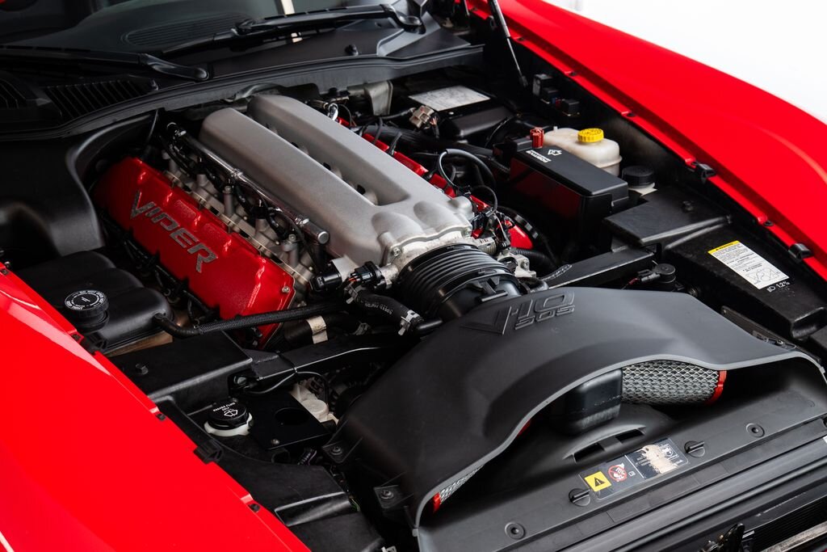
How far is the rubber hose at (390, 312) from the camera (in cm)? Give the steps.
Edge pixels: (351, 288), (415, 329)
Physical size ~ 10.3 cm
Apparent size = sqrt((415 - 351)**2 + (329 - 288)**2) = 76 px
Focal length ~ 1190 px
Distance = focal length * physical size / apparent size = 1190 * 10.3 / 76 = 161.3 cm
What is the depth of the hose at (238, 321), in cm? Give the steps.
Edge pixels: (155, 321), (341, 309)
Physical size ~ 25.6 cm
Apparent size = sqrt((341 - 155)**2 + (321 - 309)**2) = 186 px
Distance = focal length * physical size / apparent size = 1190 * 25.6 / 186 = 163.8 cm
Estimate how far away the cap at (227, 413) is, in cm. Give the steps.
Edge pixels: (206, 423), (247, 409)
Physical size ~ 5.3 cm
Apparent size = sqrt((247 - 206)**2 + (423 - 409)**2) = 43 px
Distance = focal length * physical size / apparent size = 1190 * 5.3 / 43 = 146.7 cm
